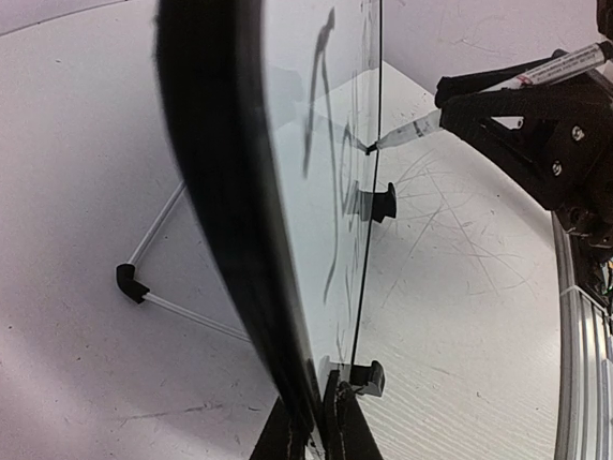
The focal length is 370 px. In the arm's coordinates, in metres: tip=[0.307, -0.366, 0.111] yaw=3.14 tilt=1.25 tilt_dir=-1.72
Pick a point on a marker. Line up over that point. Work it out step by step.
Marker: at (569, 65)
Going straight down, the gripper lands at: (237, 440)
Offset right in the image ≈ 0.083 m
Offset up in the image ≈ 0.109 m
Image right, in the arm's axes = (cos(yaw), sin(yaw)) = (cos(3.14), sin(3.14)) = (-1.000, 0.002)
Image up, in the arm's axes = (-sin(yaw), cos(yaw)) = (-0.002, -1.000)
Move = offset right * image right + offset up * image up = 0.083 * (-1.000, 0.002) + 0.109 * (-0.002, -1.000) = (-0.083, -0.109) m
Target = tip + move = (0.307, -0.366) + (-0.083, -0.109) = (0.224, -0.475) m
Distance to move = sqrt((-0.083)^2 + (-0.109)^2) = 0.137 m
Lined up before the move (within 0.02 m)? 0.137 >= 0.02, so no
